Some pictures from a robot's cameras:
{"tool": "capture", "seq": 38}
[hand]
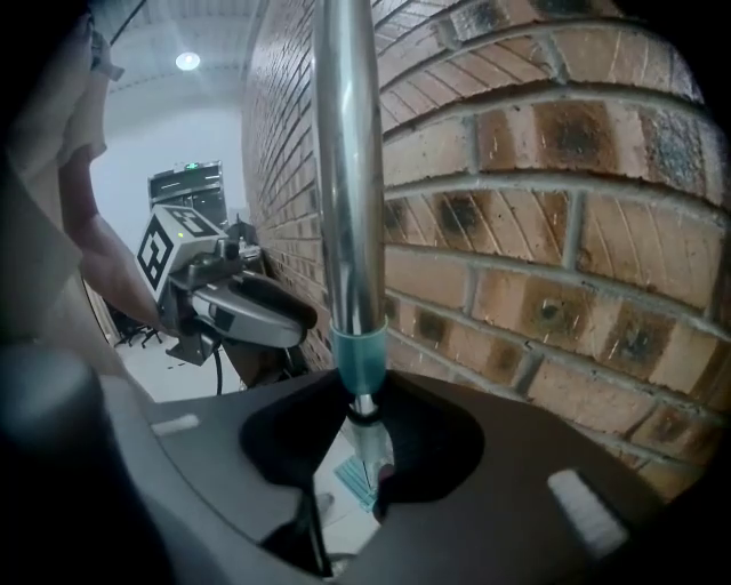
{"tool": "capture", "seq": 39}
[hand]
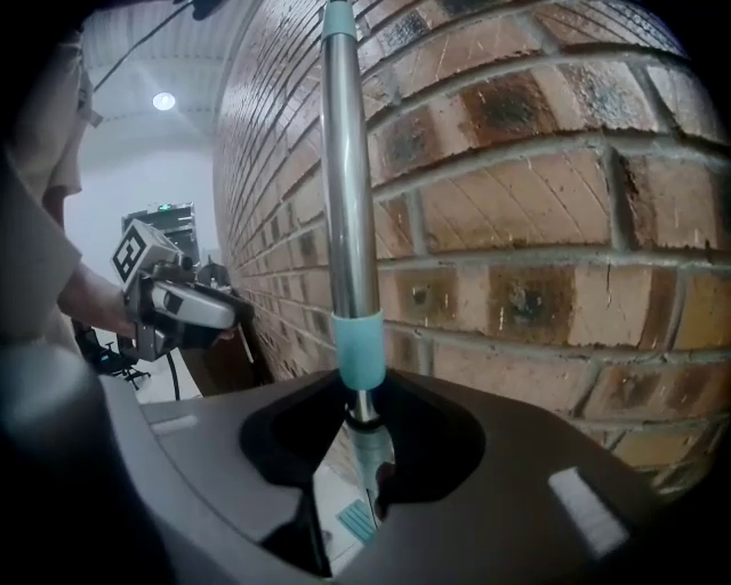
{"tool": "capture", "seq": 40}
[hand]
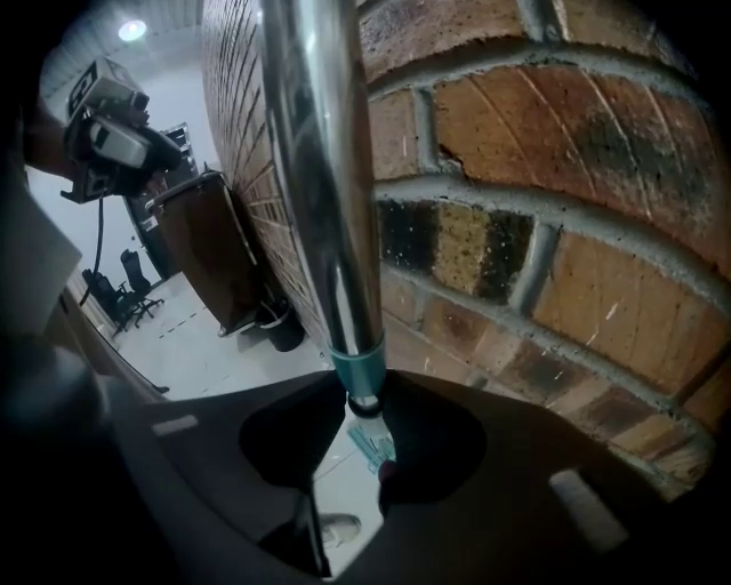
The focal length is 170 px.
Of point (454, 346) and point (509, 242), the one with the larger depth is point (454, 346).
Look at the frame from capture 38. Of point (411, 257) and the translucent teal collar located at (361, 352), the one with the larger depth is point (411, 257).
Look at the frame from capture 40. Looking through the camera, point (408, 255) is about 11.7 cm away.
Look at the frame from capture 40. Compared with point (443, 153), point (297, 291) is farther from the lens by 54.4 cm.
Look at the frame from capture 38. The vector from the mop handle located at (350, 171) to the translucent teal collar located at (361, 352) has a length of 7.2 cm.
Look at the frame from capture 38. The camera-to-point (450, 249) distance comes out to 14.5 cm.
